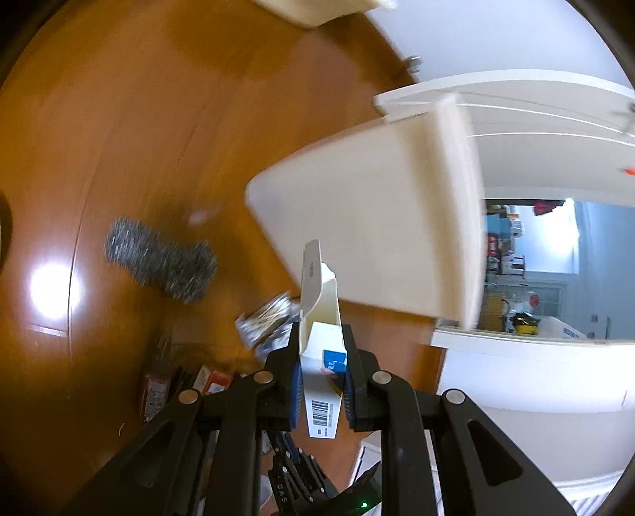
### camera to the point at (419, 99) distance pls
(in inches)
Around 20.0 inches

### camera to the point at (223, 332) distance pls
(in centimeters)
Around 30.3 centimeters

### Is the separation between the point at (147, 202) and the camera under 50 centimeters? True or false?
True

